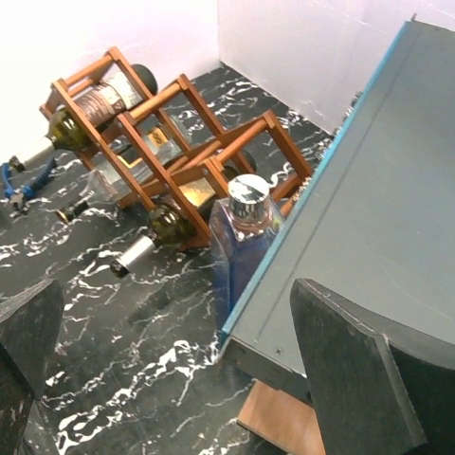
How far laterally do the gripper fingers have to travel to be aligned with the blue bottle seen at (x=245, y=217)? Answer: 5.7 centimetres to the right
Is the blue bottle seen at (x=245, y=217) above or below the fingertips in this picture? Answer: above
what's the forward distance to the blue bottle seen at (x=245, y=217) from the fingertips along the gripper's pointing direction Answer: 15.4 centimetres
